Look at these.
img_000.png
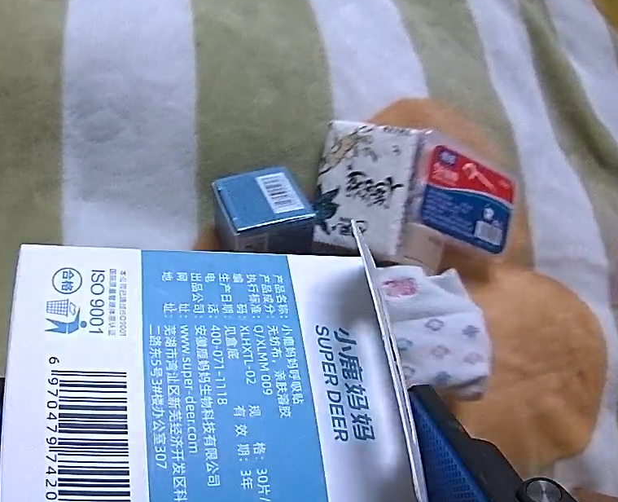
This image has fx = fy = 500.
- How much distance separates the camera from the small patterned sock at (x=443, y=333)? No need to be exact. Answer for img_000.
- 0.21 m.
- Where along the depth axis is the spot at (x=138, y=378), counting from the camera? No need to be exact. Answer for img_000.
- 0.09 m.
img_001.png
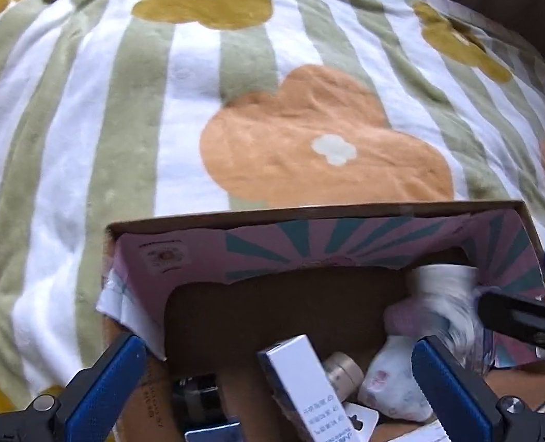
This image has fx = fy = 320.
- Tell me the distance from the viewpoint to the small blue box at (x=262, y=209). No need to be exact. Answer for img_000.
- 0.20 m.
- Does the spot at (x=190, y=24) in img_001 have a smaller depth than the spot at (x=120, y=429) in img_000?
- No.
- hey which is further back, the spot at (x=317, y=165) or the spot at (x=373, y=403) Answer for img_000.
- The spot at (x=317, y=165).
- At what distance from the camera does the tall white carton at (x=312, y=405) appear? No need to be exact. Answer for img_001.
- 0.17 m.
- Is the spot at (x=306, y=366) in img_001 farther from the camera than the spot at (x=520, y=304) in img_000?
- No.
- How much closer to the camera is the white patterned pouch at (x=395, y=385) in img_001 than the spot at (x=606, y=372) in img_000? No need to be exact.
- 0.06 m.
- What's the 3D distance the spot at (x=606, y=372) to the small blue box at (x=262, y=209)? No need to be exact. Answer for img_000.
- 0.23 m.
